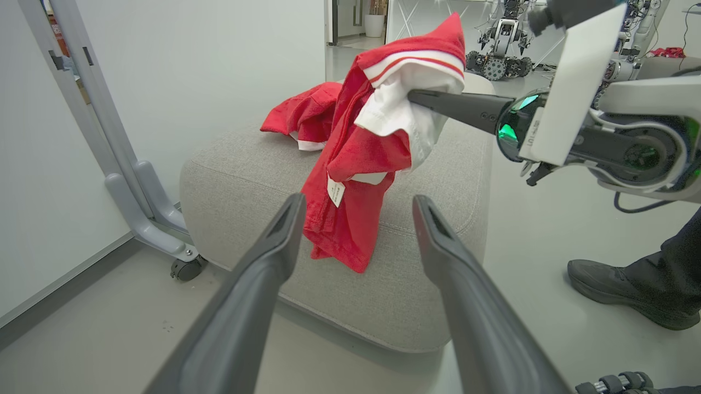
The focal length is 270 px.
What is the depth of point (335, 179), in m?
0.26
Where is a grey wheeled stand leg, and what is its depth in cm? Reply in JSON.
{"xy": [186, 268], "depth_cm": 63.5}
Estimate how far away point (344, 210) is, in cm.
31.5
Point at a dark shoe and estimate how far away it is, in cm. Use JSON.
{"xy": [599, 280], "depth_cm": 63.1}
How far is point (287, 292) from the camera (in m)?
0.48
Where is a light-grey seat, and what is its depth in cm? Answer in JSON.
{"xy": [244, 173], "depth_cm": 44.1}
